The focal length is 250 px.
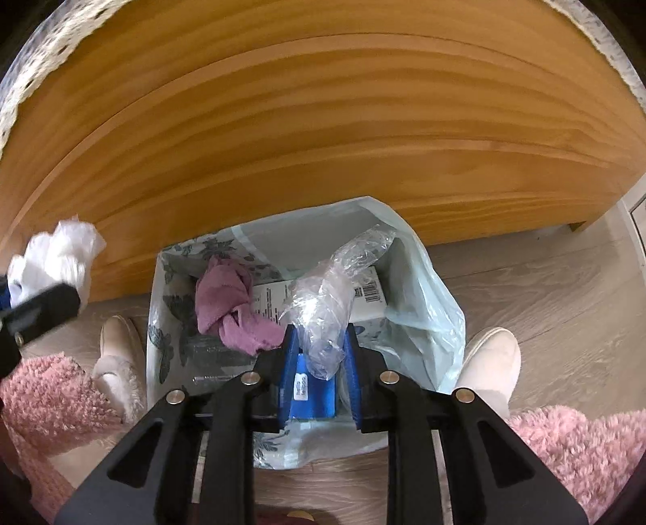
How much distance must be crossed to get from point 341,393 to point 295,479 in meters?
0.237

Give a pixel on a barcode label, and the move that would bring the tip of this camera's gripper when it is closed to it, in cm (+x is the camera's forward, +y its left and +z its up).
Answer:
(372, 292), offset (15.8, -5.8, 0.7)

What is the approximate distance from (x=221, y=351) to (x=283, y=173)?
0.214 m

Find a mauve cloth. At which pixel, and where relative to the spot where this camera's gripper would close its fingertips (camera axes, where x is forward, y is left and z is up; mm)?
(229,306), offset (92, 87, 0)

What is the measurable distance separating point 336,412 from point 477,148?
25.6 centimetres

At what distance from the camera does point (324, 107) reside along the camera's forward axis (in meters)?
0.120

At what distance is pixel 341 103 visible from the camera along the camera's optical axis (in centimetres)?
11.9

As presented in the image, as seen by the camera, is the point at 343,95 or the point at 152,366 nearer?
the point at 343,95

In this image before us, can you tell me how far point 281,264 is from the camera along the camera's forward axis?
274mm

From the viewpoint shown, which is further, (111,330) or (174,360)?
(111,330)

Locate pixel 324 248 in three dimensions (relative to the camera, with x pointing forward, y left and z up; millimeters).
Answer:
(250, -3, 19)

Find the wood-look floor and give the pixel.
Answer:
(544,291)

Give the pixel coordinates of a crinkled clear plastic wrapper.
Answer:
(329, 306)

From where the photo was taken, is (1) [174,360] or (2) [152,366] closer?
(2) [152,366]

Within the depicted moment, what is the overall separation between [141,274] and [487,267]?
0.562m

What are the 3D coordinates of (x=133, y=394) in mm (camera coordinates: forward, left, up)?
(297, 324, -220)

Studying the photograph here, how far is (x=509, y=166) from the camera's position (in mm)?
171

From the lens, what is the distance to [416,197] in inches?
8.37

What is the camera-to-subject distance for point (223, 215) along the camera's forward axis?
203mm

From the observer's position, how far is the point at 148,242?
0.217 metres

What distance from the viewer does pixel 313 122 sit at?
13.0 centimetres
